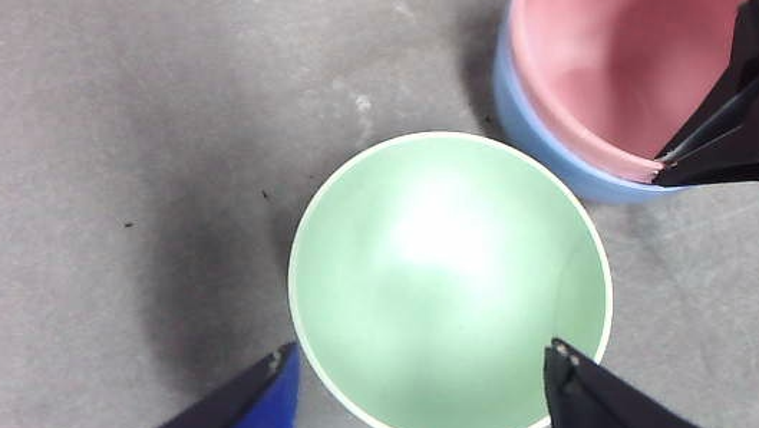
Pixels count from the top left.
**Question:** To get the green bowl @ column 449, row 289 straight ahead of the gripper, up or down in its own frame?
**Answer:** down

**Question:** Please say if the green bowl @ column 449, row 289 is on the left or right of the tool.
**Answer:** right

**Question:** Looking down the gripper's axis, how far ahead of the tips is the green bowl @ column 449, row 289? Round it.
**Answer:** 22 cm

